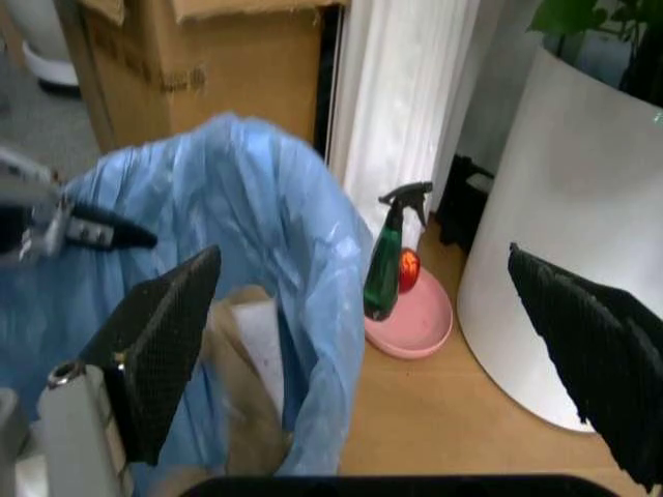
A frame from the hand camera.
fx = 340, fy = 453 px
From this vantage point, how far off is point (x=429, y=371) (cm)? The camera is 63.0 centimetres from point (x=429, y=371).
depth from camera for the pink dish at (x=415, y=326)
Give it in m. 0.667 metres from the camera.
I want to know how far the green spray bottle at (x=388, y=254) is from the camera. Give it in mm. Roughly 630 millimetres from the viewpoint.
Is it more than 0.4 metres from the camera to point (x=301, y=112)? Yep.
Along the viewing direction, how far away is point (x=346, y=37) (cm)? It's 64.2 centimetres away.
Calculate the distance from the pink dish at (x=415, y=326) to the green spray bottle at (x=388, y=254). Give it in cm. I'd say 13.2 centimetres.
